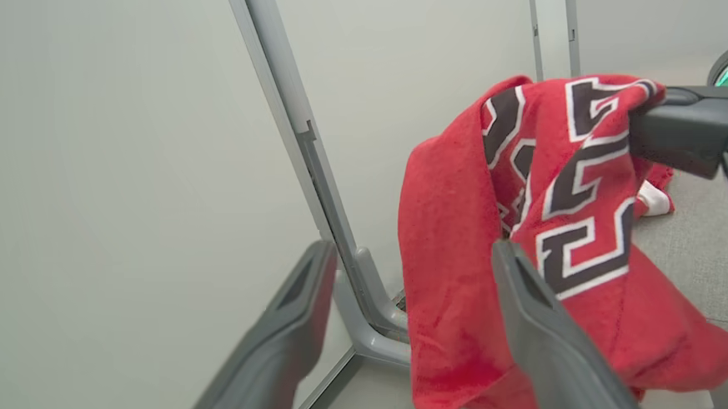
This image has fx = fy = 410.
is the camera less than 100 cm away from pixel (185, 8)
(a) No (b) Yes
b
